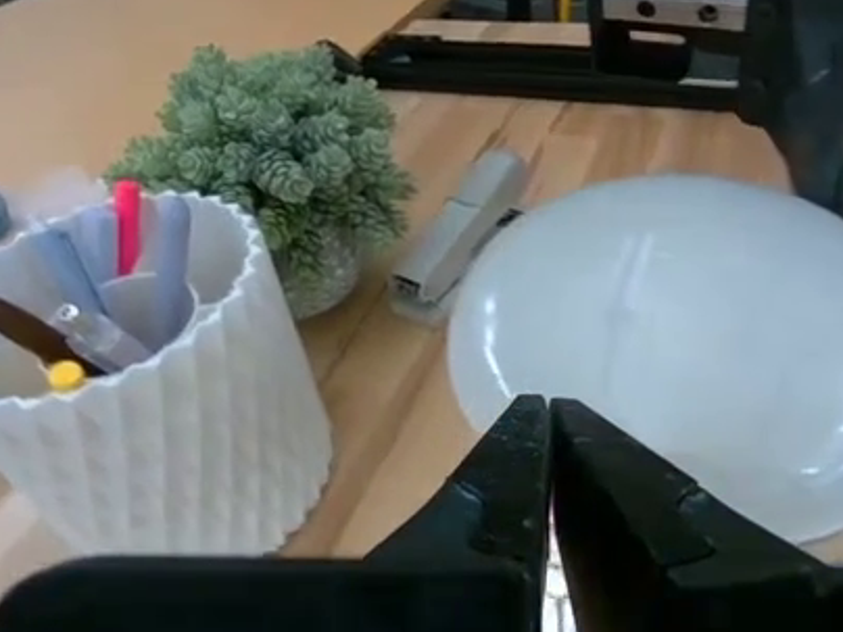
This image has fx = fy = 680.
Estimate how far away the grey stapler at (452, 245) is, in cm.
41.2
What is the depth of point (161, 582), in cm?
3.4
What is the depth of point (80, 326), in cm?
20.5
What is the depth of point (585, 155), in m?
0.502
